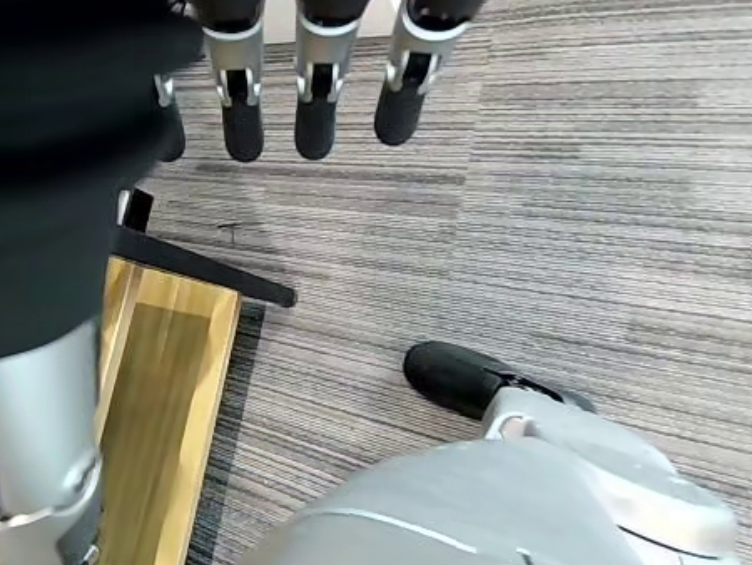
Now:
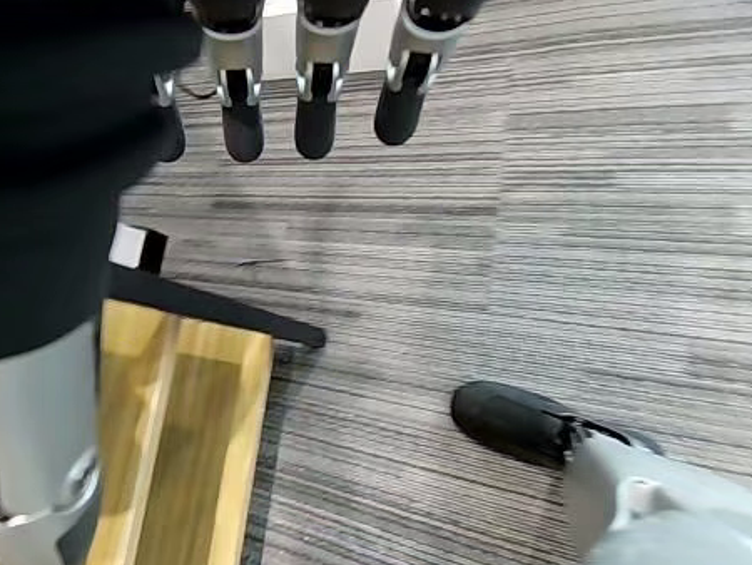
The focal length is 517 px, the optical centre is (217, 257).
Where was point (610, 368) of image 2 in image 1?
[555, 332]
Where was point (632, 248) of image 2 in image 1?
[588, 219]
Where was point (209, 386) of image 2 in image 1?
[179, 338]
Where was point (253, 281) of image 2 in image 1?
[231, 243]
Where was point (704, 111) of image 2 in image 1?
[673, 86]
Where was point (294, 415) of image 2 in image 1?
[261, 369]
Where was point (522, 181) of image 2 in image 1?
[491, 151]
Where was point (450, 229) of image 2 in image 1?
[419, 197]
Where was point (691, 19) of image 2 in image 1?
out of view
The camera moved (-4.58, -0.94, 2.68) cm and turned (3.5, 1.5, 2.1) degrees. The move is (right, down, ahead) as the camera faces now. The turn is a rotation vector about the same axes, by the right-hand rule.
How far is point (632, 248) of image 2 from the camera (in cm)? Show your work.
Match in image 1: (588, 219)
Lens distortion: small
Corrected for the turn = (588, 219) rotated by (-3.5, -1.5, -2.1) degrees = (566, 238)
Disparity in x = 566 - 632 = -66 px
Pixels from centre = 566 - 217 = 349 px
Depth = (focal length * move right - pixels from centre * move ahead) / disparity = (517 * (-4.58) - 349 * 2.68) / (-66) = (-2367.86 - 935.32) / (-66) = -3303.18 / (-66) = 50.0 cm
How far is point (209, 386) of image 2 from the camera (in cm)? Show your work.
Match in image 1: (179, 338)
Lens distortion: small
Corrected for the turn = (179, 338) rotated by (-3.5, -1.5, -2.1) degrees = (168, 373)
Disparity in x = 168 - 209 = -41 px
Pixels from centre = 168 - 217 = -49 px
Depth = (focal length * move right - pixels from centre * move ahead) / disparity = (517 * (-4.58) - (-49) * 2.68) / (-41) = (-2367.86 - (-131.32)) / (-41) = -2236.54 / (-41) = 54.5 cm
